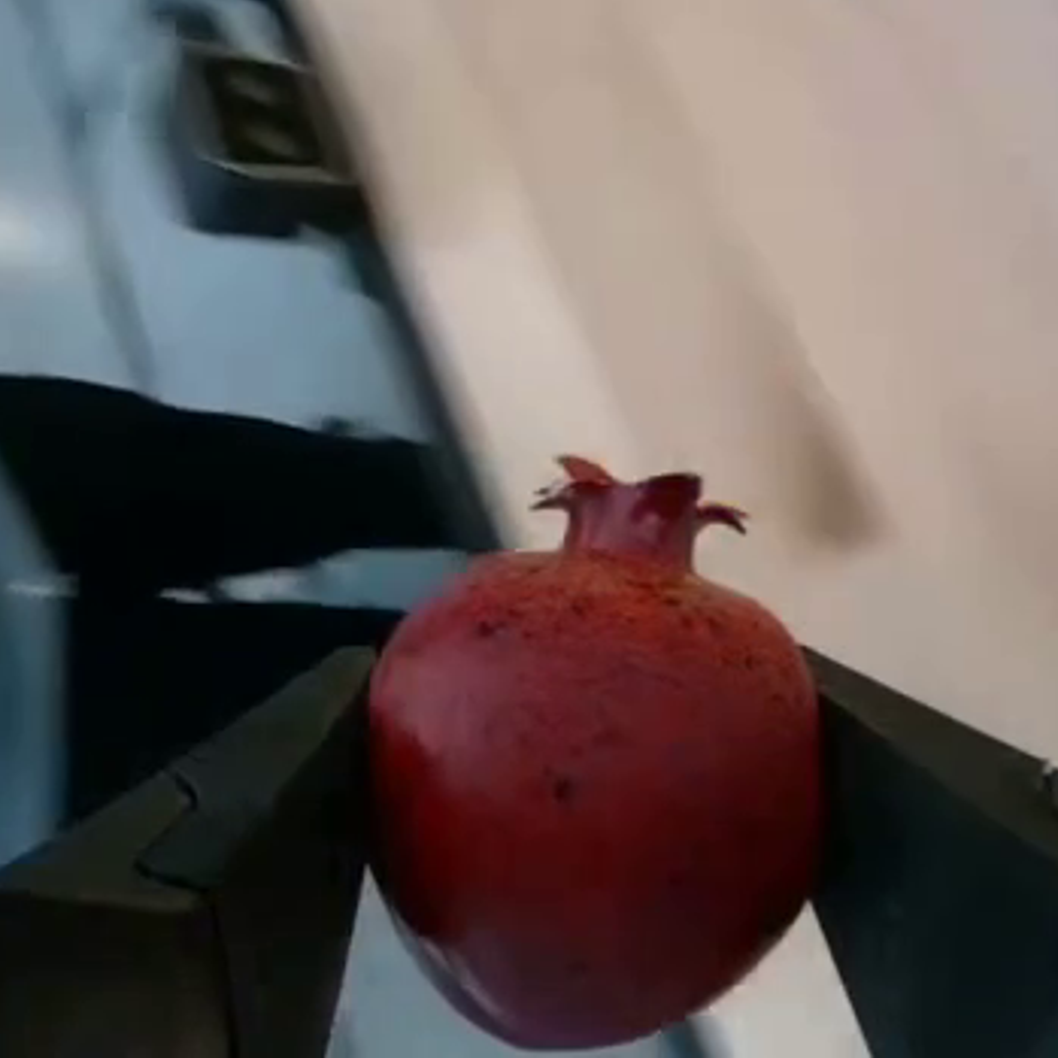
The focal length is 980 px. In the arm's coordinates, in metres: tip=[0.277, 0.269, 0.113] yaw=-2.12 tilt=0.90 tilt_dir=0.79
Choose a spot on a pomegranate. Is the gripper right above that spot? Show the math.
Pomegranate: at (595, 762)
Going straight down, the gripper lands at: (989, 555)
Gap right in the picture ≈ 0.022 m, after correcting for the viewing angle (in raw pixels, the point is left of the landing spot)
Gap up in the picture ≈ 0.003 m
Picture right, in the arm's axes = (cos(yaw), sin(yaw)) = (cos(-2.12), sin(-2.12)) = (-0.522, -0.853)
Picture up, in the arm's axes = (-sin(yaw), cos(yaw)) = (0.853, -0.522)
Move = gap right · picture right + gap up · picture up = 0.022 · (-0.522, -0.853) + 0.003 · (0.853, -0.522) = (-0.009, -0.020) m
Goal = tip + move = (0.277, 0.269) + (-0.009, -0.020) = (0.268, 0.249) m
Length of the move = √((-0.009)² + (-0.020)²) = 0.022 m
Lined up (within 0.02 m)? 0.022 ≥ 0.02, so no
